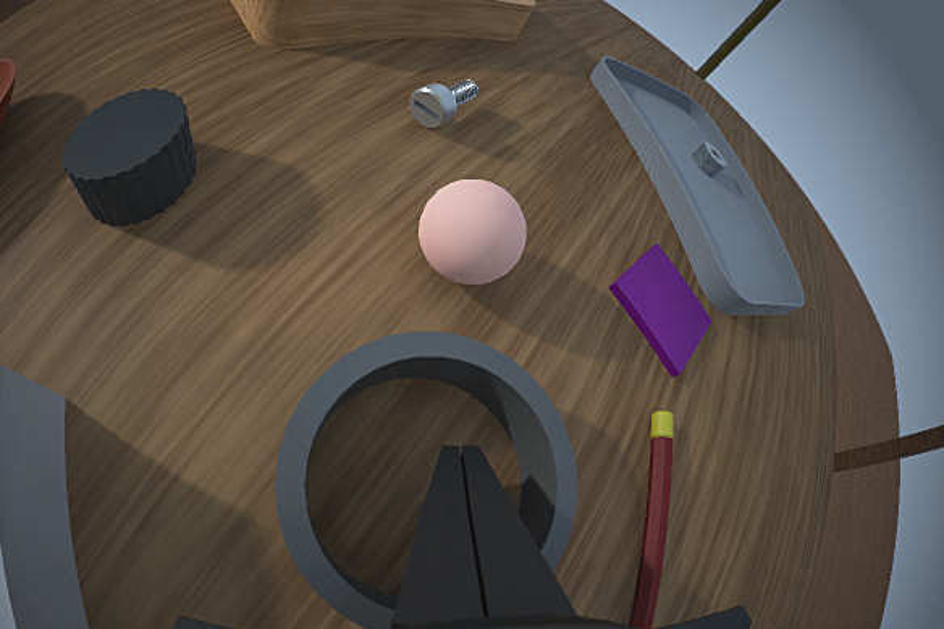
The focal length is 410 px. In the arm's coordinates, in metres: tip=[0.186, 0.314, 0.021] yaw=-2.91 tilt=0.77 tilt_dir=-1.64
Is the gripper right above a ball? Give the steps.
Ball: pixel (472, 232)
Where the gripper would land if lowered straight down: (446, 462)
Error right in the image ≈ -0.003 m
Error up in the image ≈ 0.070 m
Image right, in the arm's axes = (cos(yaw), sin(yaw)) = (cos(-2.91), sin(-2.91)) = (-0.973, -0.230)
Image up, in the arm's axes = (-sin(yaw), cos(yaw)) = (0.230, -0.973)
Move = error right · image right + error up · image up = -0.003 · (-0.973, -0.230) + 0.070 · (0.230, -0.973) = (0.019, -0.067) m
Target = tip + move = (0.186, 0.314) + (0.019, -0.067) = (0.205, 0.247) m
Distance to move = √(0.019² + (-0.067)²) = 0.070 m
Lined up (within 0.02 m)? 0.070 ≥ 0.02, so no
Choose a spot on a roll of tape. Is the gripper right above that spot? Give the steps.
Roll of tape: pixel (469, 375)
Where the gripper would land if lowered straight down: (446, 462)
Error right in the image ≈ 0.004 m
Error up in the image ≈ 0.028 m
Image right, in the arm's axes = (cos(yaw), sin(yaw)) = (cos(-2.91), sin(-2.91)) = (-0.973, -0.230)
Image up, in the arm's axes = (-sin(yaw), cos(yaw)) = (0.230, -0.973)
Move = error right · image right + error up · image up = 0.004 · (-0.973, -0.230) + 0.028 · (0.230, -0.973) = (0.003, -0.028) m
Target = tip + move = (0.186, 0.314) + (0.003, -0.028) = (0.189, 0.286) m
Distance to move = √(0.003² + (-0.028)²) = 0.028 m
Lined up (within 0.02 m)? 0.028 ≥ 0.02, so no
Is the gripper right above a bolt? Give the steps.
Bolt: pixel (440, 102)
Where the gripper would land if lowered straight down: (446, 462)
Error right in the image ≈ -0.010 m
Error up in the image ≈ 0.159 m
Image right, in the arm's axes = (cos(yaw), sin(yaw)) = (cos(-2.91), sin(-2.91)) = (-0.973, -0.230)
Image up, in the arm's axes = (-sin(yaw), cos(yaw)) = (0.230, -0.973)
Move = error right · image right + error up · image up = -0.010 · (-0.973, -0.230) + 0.159 · (0.230, -0.973) = (0.046, -0.152) m
Target = tip + move = (0.186, 0.314) + (0.046, -0.152) = (0.232, 0.162) m
Distance to move = √(0.046² + (-0.152)²) = 0.159 m
Lined up (within 0.02 m)? 0.159 ≥ 0.02, so no
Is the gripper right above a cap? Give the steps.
Cap: pixel (131, 157)
Where the gripper would land if lowered straight down: (446, 462)
Error right in the image ≈ -0.126 m
Error up in the image ≈ 0.091 m
Image right, in the arm's axes = (cos(yaw), sin(yaw)) = (cos(-2.91), sin(-2.91)) = (-0.973, -0.230)
Image up, in the arm's axes = (-sin(yaw), cos(yaw)) = (0.230, -0.973)
Move = error right · image right + error up · image up = -0.126 · (-0.973, -0.230) + 0.091 · (0.230, -0.973) = (0.144, -0.060) m
Target = tip + move = (0.186, 0.314) + (0.144, -0.060) = (0.330, 0.254) m
Distance to move = √(0.144² + (-0.060)²) = 0.156 m
Lined up (within 0.02 m)? 0.156 ≥ 0.02, so no
